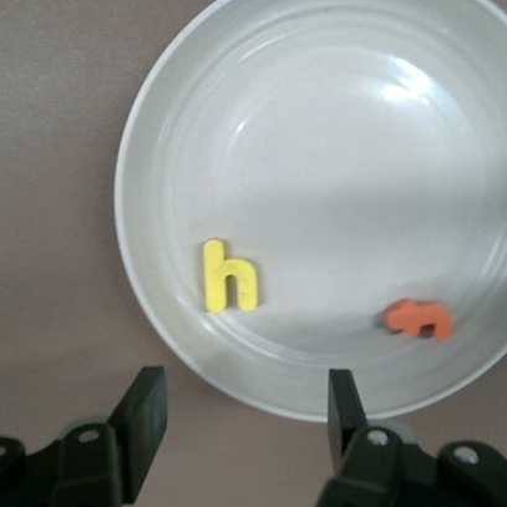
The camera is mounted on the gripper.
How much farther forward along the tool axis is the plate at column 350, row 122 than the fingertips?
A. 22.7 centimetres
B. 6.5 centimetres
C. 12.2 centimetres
B. 6.5 centimetres
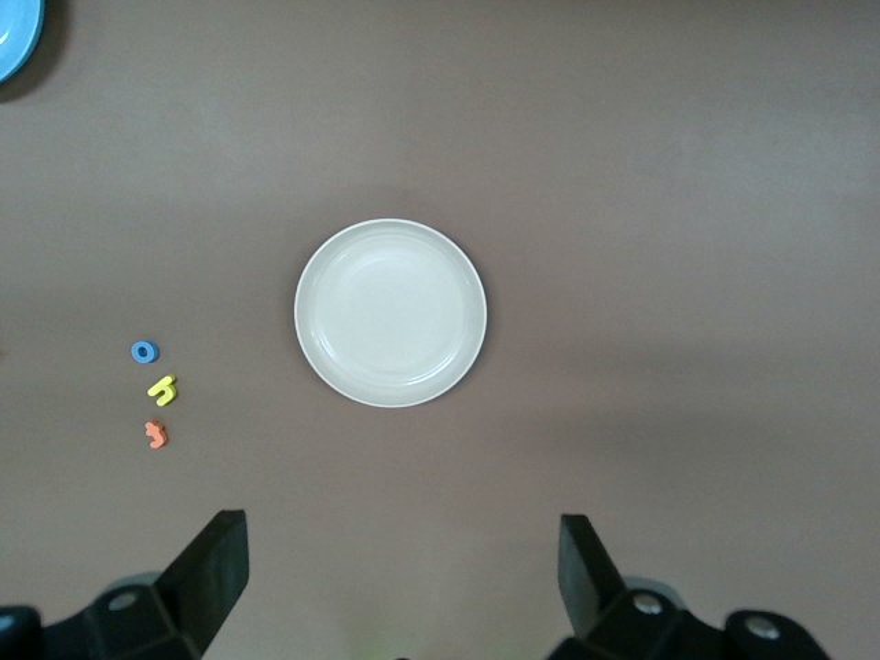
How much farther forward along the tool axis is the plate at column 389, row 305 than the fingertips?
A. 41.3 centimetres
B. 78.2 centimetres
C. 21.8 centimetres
A. 41.3 centimetres
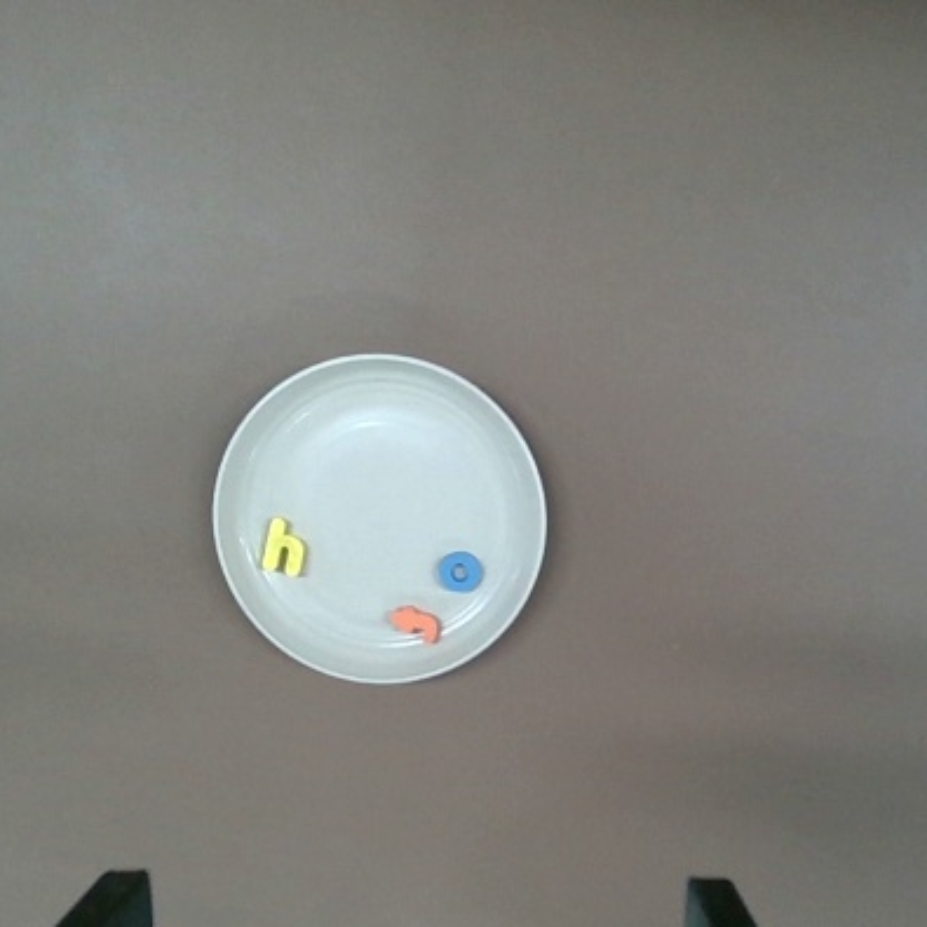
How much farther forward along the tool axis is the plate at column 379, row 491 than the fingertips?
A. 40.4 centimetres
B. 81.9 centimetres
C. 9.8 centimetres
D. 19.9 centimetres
A. 40.4 centimetres
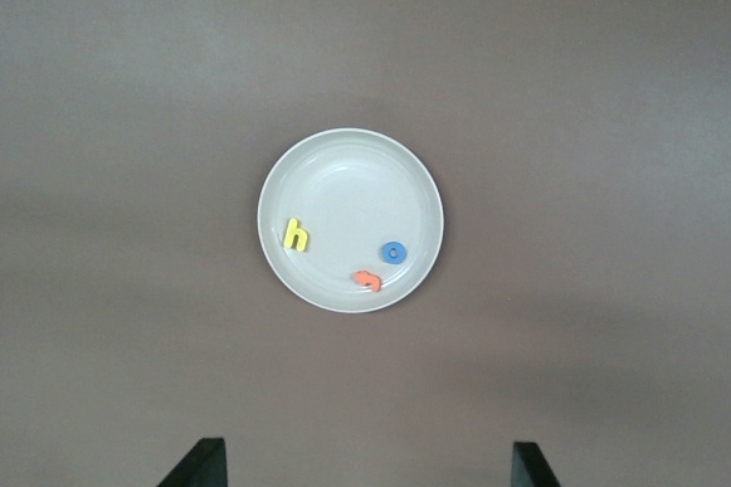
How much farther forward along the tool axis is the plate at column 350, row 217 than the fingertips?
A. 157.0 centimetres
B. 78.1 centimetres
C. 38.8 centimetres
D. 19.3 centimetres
C. 38.8 centimetres
